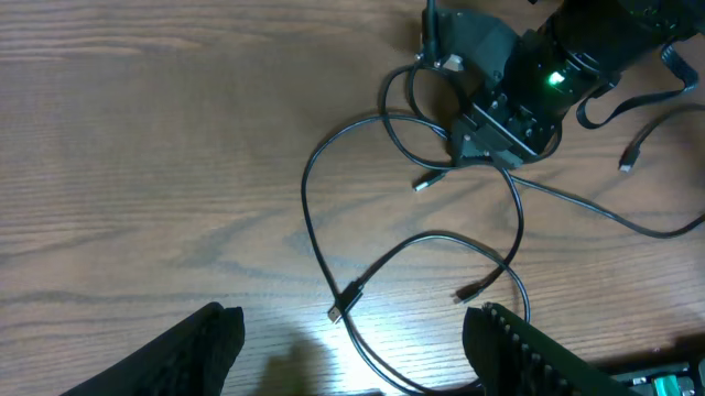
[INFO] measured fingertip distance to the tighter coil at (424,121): 31.4 centimetres
